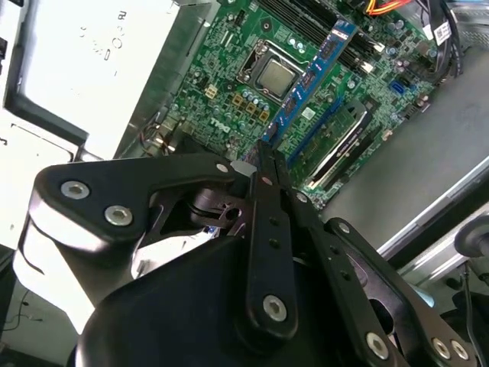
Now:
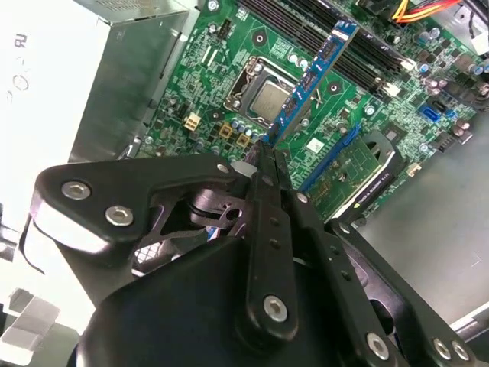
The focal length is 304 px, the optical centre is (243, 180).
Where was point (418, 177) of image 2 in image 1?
[390, 140]
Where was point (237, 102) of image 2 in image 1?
[247, 76]
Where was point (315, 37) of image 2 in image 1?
[309, 25]
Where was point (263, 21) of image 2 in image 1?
[270, 12]
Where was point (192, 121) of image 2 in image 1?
[212, 90]
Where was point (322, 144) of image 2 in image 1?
[314, 113]
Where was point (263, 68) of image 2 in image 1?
[269, 49]
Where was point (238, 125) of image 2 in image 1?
[247, 95]
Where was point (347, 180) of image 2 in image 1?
[332, 136]
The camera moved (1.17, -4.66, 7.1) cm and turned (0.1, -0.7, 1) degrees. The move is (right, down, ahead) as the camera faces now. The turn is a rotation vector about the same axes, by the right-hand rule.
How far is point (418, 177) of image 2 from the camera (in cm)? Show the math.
In image 1: (390, 140)
Lens distortion: small
Without the rotation = (390, 140) rotated by (-0.1, 0.7, -1) degrees = (394, 138)
Disparity in y = 138 - 177 = -39 px
Pixels from centre = 138 - 180 = -42 px
Depth = (focal length * move down - pixels from centre * move ahead) / disparity = (304 * (-4.66) - (-42) * 7.1) / (-39) = (-1416.64 - (-298.2)) / (-39) = -1118.44 / (-39) = 28.7 cm
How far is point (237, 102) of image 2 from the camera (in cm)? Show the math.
In image 1: (247, 76)
Lens distortion: small
Without the rotation = (247, 76) rotated by (-0.1, 0.7, -1) degrees = (249, 76)
Disparity in y = 76 - 102 = -26 px
Pixels from centre = 76 - 180 = -104 px
Depth = (focal length * move down - pixels from centre * move ahead) / disparity = (304 * (-4.66) - (-104) * 7.1) / (-26) = (-1416.64 - (-738.4)) / (-26) = -678.24 / (-26) = 26.1 cm
